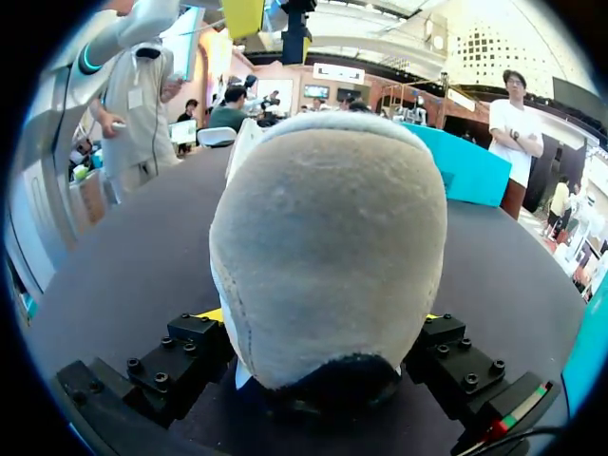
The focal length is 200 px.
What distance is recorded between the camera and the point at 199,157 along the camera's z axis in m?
0.54

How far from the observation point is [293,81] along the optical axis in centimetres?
490.5

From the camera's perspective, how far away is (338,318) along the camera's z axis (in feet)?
0.16

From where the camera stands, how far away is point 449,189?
0.36m

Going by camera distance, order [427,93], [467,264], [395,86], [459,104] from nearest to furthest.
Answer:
[467,264] → [459,104] → [427,93] → [395,86]

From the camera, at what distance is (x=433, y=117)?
183.57 inches

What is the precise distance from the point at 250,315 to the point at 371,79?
7.15 metres

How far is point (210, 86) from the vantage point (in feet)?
9.90

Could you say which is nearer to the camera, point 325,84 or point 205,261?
point 205,261

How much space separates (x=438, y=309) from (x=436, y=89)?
723.9 cm

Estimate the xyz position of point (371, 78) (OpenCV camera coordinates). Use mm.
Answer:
(1761, -4996, 4828)

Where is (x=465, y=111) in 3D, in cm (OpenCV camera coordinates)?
(441.9, -365.1, 389.7)

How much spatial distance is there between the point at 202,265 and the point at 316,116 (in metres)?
0.17

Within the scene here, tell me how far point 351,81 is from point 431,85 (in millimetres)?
2644

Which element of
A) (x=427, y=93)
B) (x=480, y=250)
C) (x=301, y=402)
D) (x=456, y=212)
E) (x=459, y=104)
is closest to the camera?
(x=301, y=402)

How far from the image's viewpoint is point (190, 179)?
358 millimetres

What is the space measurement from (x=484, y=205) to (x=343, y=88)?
6.53 metres

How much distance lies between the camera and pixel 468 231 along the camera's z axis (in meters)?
0.26

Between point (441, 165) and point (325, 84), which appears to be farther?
point (325, 84)

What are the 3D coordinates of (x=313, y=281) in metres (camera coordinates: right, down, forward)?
(-0.001, 0.012, 0.049)

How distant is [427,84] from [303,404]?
7.39m

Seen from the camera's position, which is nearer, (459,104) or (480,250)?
(480,250)

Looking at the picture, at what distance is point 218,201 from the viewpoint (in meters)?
0.27
